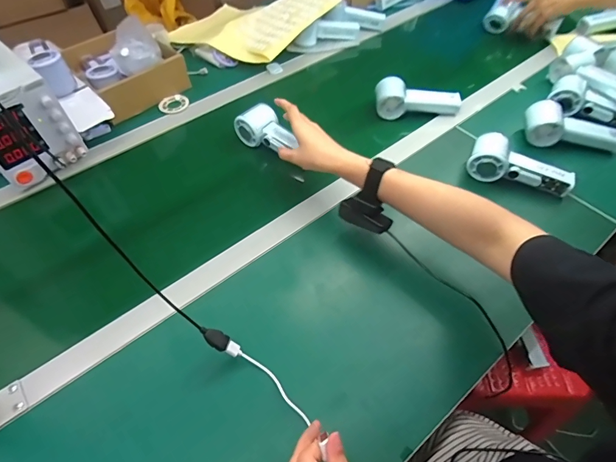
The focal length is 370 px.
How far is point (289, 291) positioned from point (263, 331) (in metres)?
0.062

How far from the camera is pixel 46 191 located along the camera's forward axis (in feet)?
2.099

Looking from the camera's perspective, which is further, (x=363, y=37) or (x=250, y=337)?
(x=363, y=37)

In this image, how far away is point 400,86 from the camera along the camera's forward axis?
705 mm

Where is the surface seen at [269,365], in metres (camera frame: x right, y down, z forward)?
(-0.044, 0.157, 0.434)

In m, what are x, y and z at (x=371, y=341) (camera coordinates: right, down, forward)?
(0.077, 0.134, 0.454)

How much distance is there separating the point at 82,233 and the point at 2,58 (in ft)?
1.005

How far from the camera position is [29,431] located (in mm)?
394

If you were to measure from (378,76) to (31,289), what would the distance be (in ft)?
3.146

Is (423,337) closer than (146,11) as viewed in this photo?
Yes

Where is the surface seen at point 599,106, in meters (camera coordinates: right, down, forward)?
(0.528, -0.226, 0.676)

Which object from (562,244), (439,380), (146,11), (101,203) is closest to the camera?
(562,244)

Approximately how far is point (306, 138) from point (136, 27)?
0.532 metres

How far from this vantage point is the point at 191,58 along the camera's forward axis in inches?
35.09

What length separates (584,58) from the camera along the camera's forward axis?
74.2 centimetres

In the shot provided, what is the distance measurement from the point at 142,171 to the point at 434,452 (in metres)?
0.775

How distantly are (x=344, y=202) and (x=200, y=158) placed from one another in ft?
1.533

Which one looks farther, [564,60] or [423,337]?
[564,60]

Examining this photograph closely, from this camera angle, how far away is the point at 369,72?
3.386ft

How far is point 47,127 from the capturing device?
1.932 ft

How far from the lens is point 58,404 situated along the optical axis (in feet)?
1.343

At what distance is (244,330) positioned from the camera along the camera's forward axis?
45.7cm

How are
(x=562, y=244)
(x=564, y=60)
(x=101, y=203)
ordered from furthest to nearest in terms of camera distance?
(x=564, y=60) → (x=101, y=203) → (x=562, y=244)
